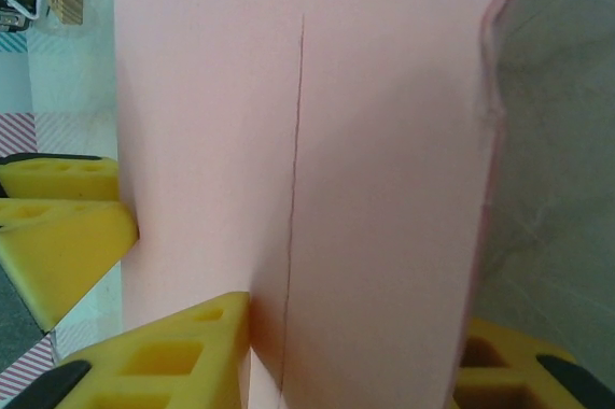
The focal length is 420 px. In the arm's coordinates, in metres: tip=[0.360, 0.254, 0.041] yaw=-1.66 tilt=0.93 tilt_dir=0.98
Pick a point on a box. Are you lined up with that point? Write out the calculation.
Box: pixel (373, 111)
Spot straight below the gripper: (310, 314)
Gap right in the picture ~ 0.030 m
Gap up in the picture ~ 0.044 m
Picture right, in the arm's axes = (cos(yaw), sin(yaw)) = (cos(-1.66), sin(-1.66)) = (-0.089, -0.996)
Picture up, in the arm's axes = (-sin(yaw), cos(yaw)) = (0.996, -0.089)
Move = gap right * picture right + gap up * picture up = 0.030 * (-0.089, -0.996) + 0.044 * (0.996, -0.089) = (0.041, -0.034) m
Goal = tip + move = (0.360, 0.254) + (0.041, -0.034) = (0.401, 0.220) m
Length of the move = sqrt(0.041**2 + (-0.034)**2) = 0.053 m
Lined up (within 0.02 m)? 0.053 >= 0.02, so no
